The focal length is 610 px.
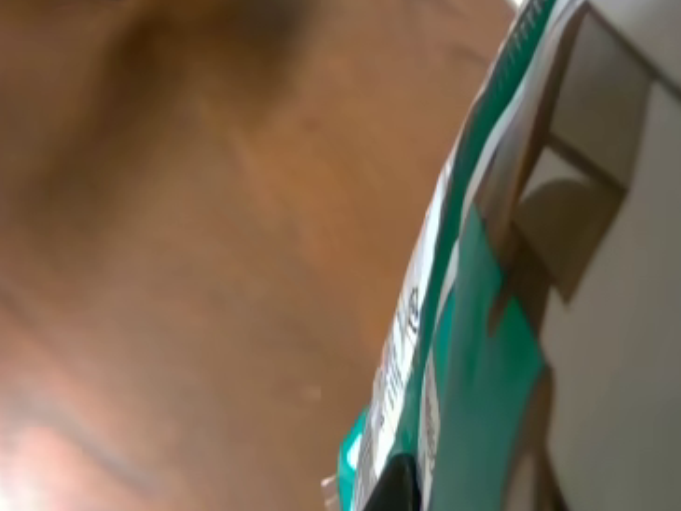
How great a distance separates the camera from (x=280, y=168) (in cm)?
52.5

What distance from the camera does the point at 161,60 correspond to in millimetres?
546

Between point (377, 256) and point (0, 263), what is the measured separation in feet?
0.89

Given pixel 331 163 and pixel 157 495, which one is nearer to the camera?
pixel 157 495

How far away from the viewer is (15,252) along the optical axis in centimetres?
47.0

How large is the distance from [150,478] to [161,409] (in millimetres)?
46

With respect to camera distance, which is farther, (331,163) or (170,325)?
(331,163)

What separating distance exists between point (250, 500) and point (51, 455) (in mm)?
132

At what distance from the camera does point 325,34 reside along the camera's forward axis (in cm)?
58.3

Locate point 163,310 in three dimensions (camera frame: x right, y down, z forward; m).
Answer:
(-0.127, 0.041, 0.468)

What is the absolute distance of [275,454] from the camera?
1.445ft

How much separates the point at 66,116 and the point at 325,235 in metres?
0.22

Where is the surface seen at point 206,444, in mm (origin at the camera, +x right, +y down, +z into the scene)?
(-92, 133, 437)

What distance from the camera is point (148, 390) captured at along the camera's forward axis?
446 millimetres

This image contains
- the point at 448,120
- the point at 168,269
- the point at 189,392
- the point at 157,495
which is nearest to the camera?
the point at 157,495

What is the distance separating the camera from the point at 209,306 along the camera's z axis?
1.554 ft

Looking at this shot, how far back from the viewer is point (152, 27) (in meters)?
0.56

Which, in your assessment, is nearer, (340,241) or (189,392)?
(189,392)

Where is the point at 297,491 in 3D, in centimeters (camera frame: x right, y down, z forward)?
(-2.9, 16.8, 43.3)

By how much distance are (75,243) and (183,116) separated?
13.4 cm

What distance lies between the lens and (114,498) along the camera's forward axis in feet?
1.37

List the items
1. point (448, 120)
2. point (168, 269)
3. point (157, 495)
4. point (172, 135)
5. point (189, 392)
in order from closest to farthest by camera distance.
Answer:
point (157, 495)
point (189, 392)
point (168, 269)
point (172, 135)
point (448, 120)
